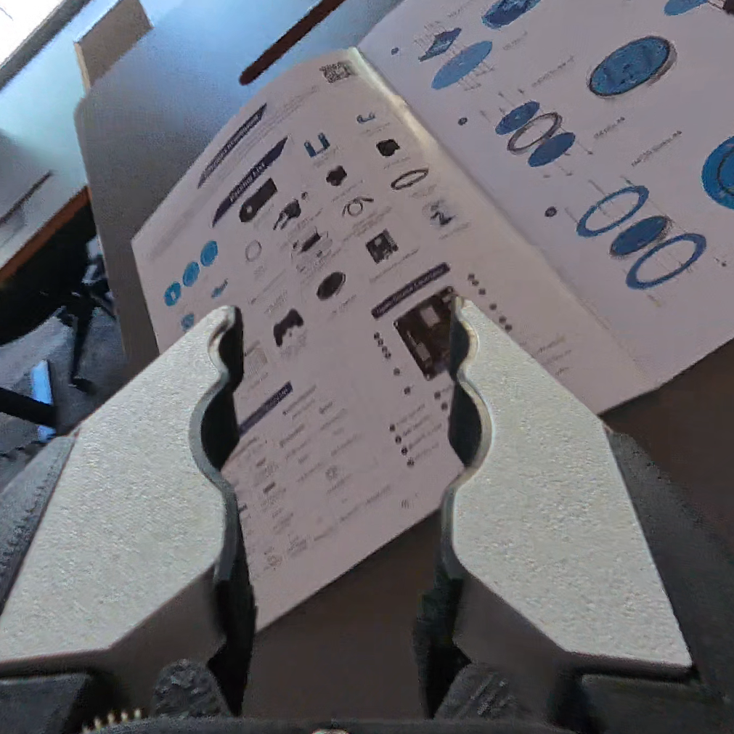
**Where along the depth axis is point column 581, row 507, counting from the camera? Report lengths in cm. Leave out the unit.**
8.0

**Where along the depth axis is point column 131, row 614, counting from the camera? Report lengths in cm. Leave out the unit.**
6.6

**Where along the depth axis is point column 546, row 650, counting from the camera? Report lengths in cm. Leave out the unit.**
6.4

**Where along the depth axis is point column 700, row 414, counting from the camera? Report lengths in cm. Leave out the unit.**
20.7

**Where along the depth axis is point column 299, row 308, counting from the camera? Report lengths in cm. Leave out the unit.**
29.3

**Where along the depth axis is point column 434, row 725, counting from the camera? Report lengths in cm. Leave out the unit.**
5.4

